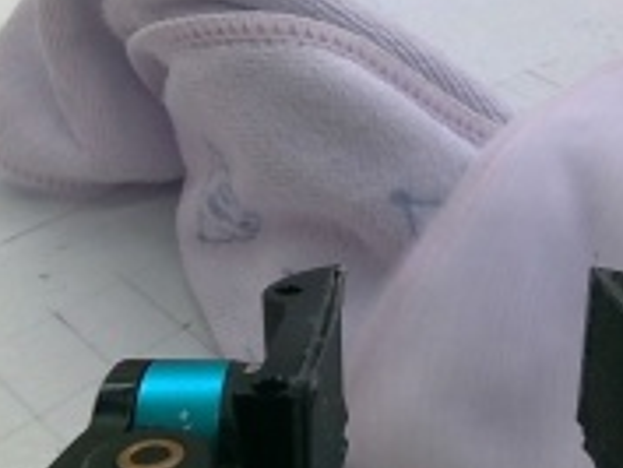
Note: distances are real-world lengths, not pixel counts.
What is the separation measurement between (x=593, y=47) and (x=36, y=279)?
0.857 feet

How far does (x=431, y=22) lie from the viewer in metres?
0.350

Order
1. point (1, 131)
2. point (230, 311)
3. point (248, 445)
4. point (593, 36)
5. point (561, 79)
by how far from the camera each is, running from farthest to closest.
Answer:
point (593, 36) > point (561, 79) > point (1, 131) > point (230, 311) > point (248, 445)

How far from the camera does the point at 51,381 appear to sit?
17.4 cm

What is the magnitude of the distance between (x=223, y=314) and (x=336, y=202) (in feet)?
0.137

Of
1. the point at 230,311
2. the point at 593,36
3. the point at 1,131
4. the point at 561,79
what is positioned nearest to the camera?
the point at 230,311

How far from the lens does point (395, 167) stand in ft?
0.528

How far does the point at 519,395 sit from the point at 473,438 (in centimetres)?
1.1

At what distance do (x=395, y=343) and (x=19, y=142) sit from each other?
0.129 m

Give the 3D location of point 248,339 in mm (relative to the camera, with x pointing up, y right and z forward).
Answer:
(-25, -14, 180)

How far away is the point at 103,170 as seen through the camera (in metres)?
0.219

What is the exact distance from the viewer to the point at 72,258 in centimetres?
20.7

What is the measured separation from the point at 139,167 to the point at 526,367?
0.131m

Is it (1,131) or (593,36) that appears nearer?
(1,131)

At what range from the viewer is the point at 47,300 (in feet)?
0.639

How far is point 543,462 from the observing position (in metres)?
0.125

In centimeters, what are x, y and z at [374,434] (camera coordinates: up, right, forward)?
(-3.7, 1.2, 13.7)

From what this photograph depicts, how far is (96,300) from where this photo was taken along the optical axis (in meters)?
0.196

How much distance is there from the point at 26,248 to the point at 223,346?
64 mm

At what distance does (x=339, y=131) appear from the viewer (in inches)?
6.40

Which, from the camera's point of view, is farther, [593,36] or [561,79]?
[593,36]

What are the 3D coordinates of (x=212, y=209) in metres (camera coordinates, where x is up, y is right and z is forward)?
(0.005, -0.023, 0.185)
